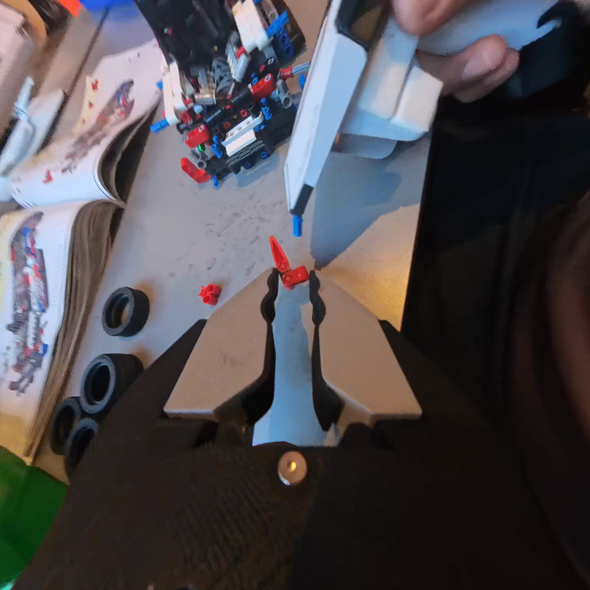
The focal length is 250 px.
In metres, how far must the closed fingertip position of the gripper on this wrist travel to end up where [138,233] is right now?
0.191

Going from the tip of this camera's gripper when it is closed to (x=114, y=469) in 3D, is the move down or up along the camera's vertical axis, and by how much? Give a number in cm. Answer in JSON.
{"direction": "down", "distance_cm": 5.2}

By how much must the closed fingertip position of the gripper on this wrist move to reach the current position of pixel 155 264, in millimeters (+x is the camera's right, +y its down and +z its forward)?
(-127, -13, 75)

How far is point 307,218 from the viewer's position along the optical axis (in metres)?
0.172

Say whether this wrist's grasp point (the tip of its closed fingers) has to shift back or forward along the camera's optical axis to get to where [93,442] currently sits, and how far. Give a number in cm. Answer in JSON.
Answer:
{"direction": "back", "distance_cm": 9.5}

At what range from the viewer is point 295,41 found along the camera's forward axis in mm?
202

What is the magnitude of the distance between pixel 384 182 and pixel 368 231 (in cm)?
3.4

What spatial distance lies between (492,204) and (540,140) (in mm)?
65

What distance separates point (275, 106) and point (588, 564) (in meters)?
0.330

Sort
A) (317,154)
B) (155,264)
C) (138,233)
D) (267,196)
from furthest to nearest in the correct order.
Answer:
(138,233)
(155,264)
(267,196)
(317,154)

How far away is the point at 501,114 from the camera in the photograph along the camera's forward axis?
0.712 ft

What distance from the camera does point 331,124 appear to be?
0.335 ft

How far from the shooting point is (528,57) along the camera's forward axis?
12.4 centimetres

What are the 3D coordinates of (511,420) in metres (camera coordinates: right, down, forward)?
(0.142, 0.082, 0.162)

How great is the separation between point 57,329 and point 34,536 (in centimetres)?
15.6

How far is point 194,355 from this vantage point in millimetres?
80

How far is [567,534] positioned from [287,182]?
0.237 metres

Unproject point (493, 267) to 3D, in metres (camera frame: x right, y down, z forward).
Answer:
(0.153, -0.021, 0.190)

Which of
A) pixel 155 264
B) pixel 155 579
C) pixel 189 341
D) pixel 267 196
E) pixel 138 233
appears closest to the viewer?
pixel 155 579

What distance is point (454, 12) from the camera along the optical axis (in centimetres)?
9.4

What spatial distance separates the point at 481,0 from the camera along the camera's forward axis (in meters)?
0.110

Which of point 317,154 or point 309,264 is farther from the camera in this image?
point 309,264

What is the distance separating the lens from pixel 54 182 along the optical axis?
279 millimetres

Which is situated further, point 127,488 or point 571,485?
point 571,485

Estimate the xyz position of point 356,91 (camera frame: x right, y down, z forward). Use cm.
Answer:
(2.5, -8.4, 10.2)

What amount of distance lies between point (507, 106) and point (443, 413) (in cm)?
29.0
